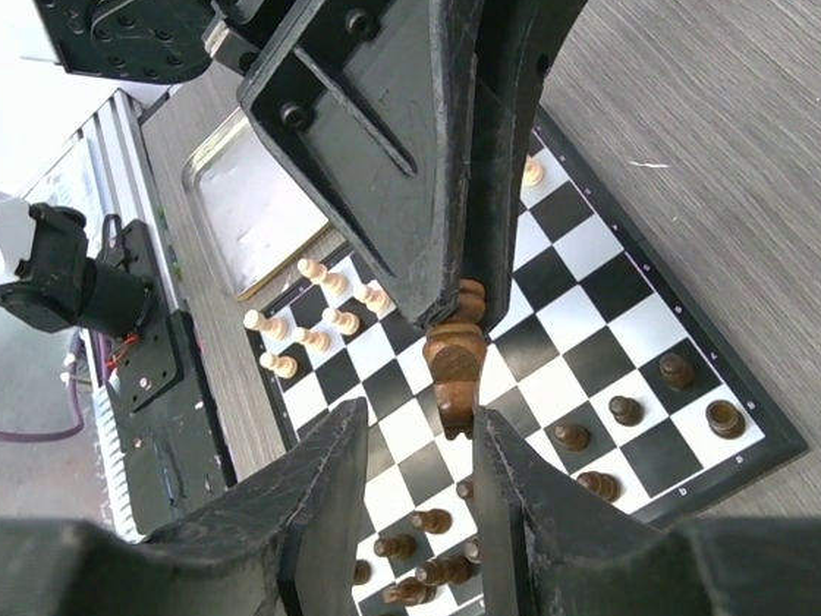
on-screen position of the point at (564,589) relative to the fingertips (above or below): below
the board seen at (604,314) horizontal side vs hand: right
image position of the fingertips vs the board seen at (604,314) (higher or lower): lower
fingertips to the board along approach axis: 0.167 m
